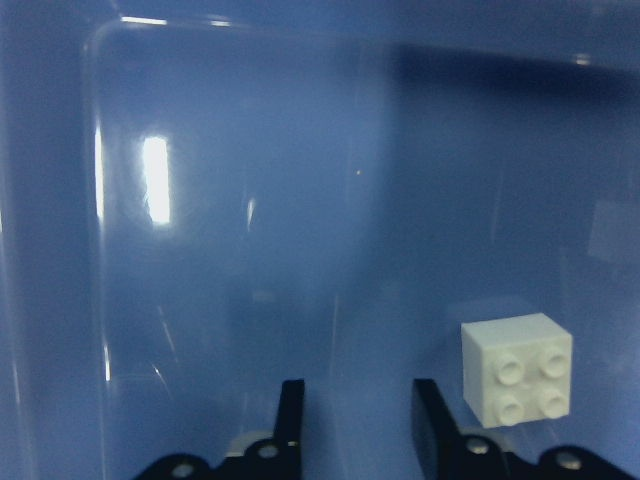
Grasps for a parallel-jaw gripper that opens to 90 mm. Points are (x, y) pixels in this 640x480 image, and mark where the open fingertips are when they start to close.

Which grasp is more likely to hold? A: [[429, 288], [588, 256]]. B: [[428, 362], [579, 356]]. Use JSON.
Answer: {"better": "B", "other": "misses"}

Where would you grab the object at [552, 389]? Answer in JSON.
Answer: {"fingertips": [[435, 370], [577, 349]]}

